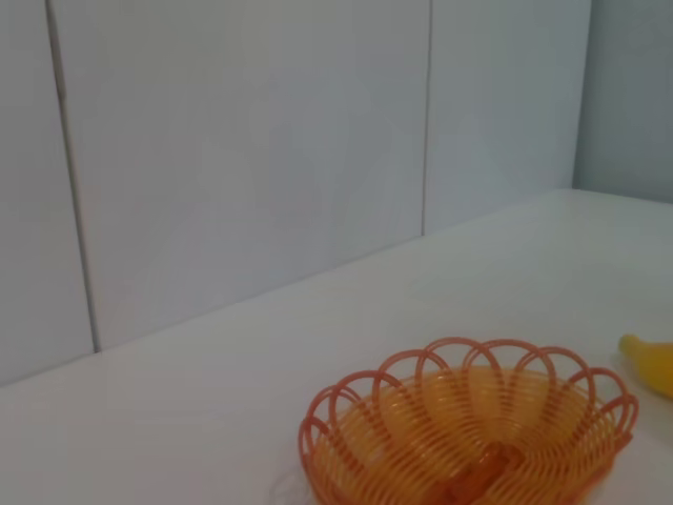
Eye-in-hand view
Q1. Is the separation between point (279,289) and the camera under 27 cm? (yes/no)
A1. No

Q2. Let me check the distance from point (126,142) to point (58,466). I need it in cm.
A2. 20.9

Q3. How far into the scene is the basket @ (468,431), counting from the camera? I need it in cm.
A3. 34.6

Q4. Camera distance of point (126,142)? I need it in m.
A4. 0.434

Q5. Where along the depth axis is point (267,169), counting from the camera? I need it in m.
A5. 0.531

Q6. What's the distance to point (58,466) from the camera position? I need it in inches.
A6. 13.5

